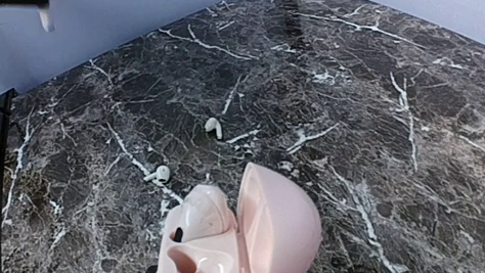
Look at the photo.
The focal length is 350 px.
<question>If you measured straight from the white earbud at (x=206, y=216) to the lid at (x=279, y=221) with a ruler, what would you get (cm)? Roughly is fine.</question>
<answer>Roughly 2 centimeters</answer>
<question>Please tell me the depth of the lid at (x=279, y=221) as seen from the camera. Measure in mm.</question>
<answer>Roughly 72 millimeters</answer>
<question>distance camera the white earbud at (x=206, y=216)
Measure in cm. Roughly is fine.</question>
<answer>Roughly 9 centimeters</answer>
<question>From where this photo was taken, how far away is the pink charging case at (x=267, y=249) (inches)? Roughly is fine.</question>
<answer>Roughly 3 inches</answer>
